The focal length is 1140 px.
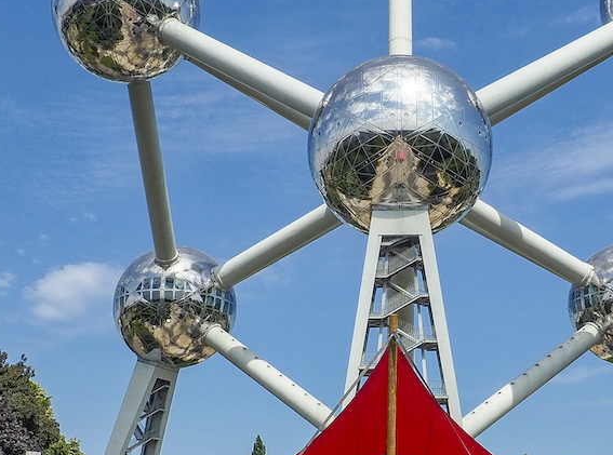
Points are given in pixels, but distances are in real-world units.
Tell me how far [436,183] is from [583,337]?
14.4 meters

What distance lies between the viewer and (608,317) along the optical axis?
35.8 metres

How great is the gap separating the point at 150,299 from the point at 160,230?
2705 millimetres

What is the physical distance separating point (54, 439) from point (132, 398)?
57.0 ft

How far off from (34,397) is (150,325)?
18.3 m

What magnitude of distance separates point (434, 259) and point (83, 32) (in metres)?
10.5

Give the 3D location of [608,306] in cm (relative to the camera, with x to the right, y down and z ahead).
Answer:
(950, 248, 3559)

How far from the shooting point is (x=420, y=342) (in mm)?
26484

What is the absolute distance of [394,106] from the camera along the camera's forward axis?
22.4m

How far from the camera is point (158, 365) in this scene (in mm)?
39190

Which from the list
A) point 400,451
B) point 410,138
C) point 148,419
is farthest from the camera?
point 148,419

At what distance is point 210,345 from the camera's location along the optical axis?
37.3 m

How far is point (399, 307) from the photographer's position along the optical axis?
2531 centimetres

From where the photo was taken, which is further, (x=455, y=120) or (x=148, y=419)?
(x=148, y=419)

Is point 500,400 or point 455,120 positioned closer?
point 455,120

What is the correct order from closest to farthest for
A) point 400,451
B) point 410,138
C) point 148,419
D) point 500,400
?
point 400,451 → point 410,138 → point 500,400 → point 148,419

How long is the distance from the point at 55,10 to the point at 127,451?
59.0ft

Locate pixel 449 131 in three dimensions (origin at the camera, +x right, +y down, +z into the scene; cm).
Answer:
(283, -191, 2251)

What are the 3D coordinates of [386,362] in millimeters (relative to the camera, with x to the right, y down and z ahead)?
(1042, 1756, 14781)

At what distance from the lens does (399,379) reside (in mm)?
15116

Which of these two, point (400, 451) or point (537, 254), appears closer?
point (400, 451)

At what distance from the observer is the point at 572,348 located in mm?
35026

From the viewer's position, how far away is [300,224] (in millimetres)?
32464
